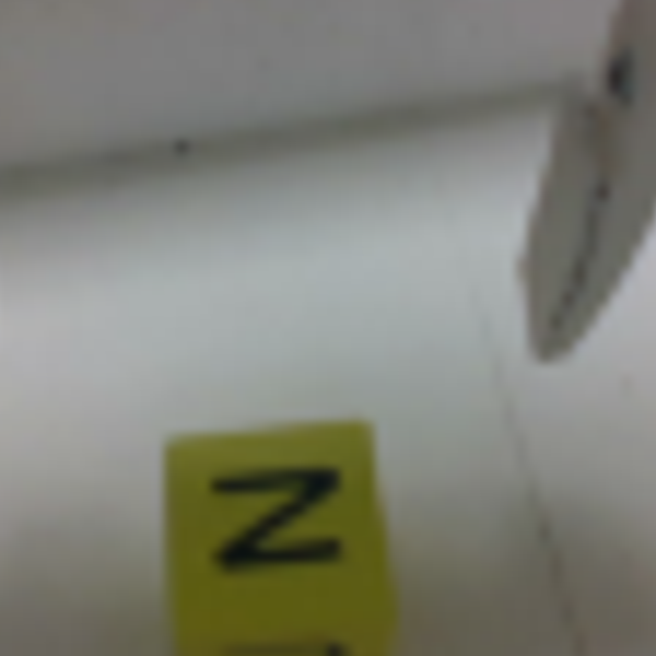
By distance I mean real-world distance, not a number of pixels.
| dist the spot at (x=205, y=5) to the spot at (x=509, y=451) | 0.106 metres |
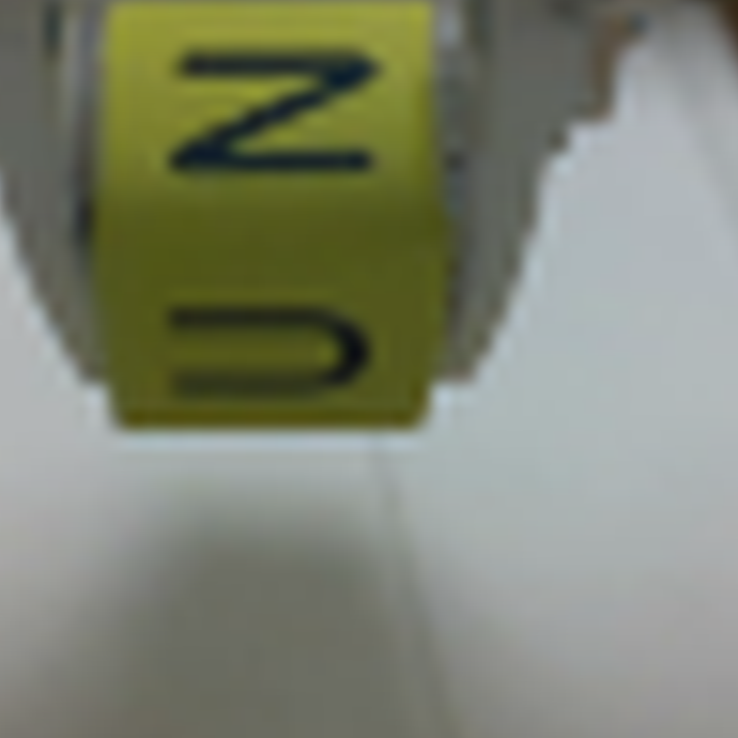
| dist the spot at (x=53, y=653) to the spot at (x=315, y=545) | 0.040 metres |
